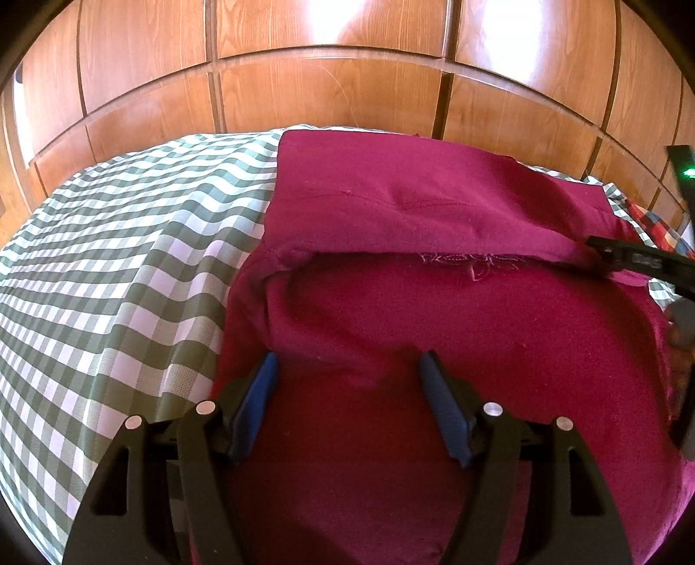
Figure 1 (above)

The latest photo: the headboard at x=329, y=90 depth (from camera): 340 millimeters
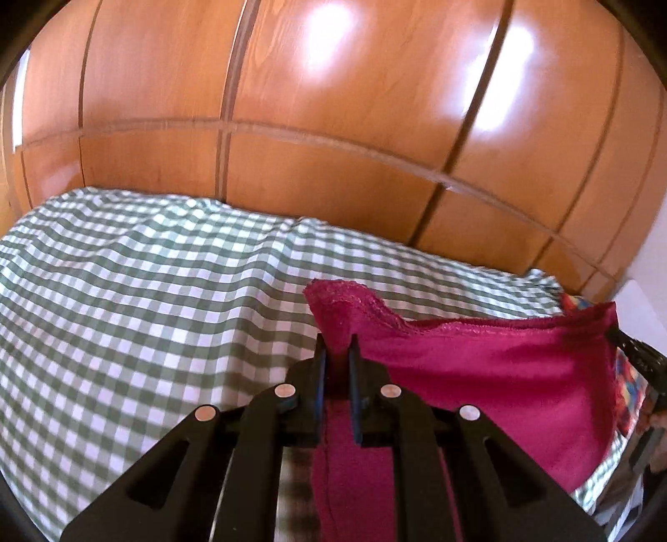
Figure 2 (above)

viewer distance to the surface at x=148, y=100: 272 millimeters
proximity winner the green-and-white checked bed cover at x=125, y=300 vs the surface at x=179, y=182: The green-and-white checked bed cover at x=125, y=300
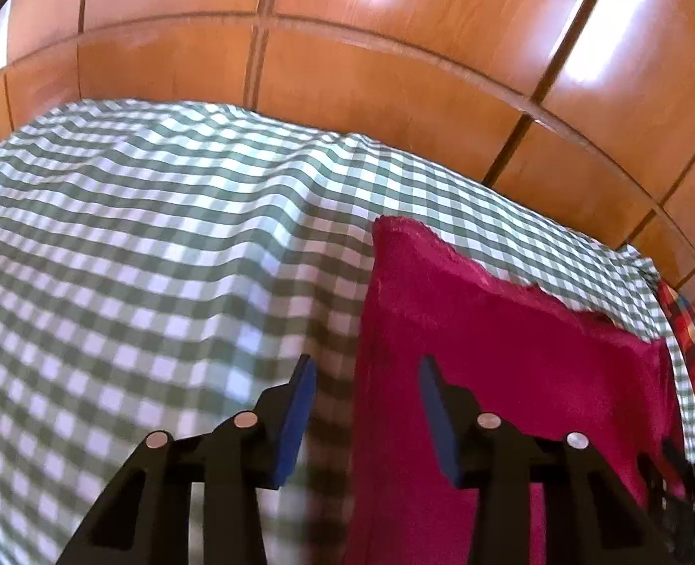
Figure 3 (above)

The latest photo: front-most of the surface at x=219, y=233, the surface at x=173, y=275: The surface at x=173, y=275
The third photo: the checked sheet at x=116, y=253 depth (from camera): 187 millimeters
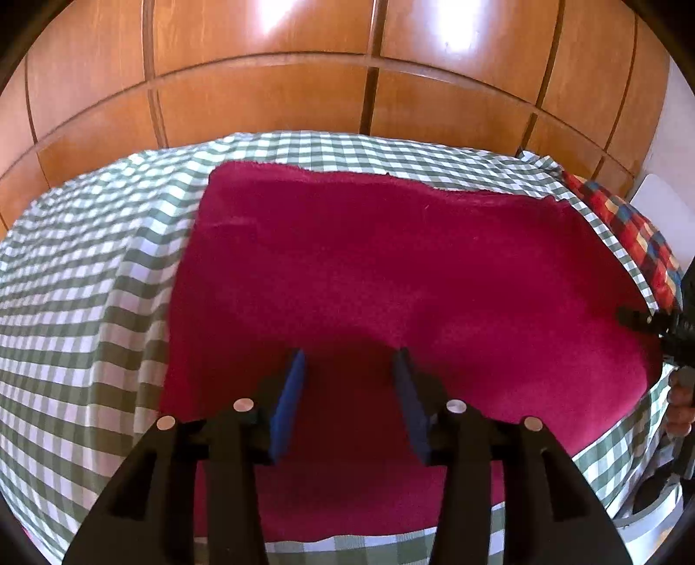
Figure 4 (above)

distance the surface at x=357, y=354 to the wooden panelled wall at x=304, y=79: 442 millimeters
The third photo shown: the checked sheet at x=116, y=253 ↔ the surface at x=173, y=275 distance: 60 millimeters
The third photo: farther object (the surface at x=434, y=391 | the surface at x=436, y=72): The surface at x=436, y=72
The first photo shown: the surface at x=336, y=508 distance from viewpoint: 67 millimeters
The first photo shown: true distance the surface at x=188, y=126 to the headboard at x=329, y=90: 271 millimeters
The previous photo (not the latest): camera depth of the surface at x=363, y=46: 307 millimeters
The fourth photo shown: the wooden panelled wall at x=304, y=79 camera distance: 334 millimeters
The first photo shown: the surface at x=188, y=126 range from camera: 365 millimeters
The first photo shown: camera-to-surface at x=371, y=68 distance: 308 millimeters
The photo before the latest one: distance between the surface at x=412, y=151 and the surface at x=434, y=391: 402 millimeters
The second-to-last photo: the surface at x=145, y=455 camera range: 58 millimeters
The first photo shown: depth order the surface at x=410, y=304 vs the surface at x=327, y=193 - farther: The surface at x=327, y=193
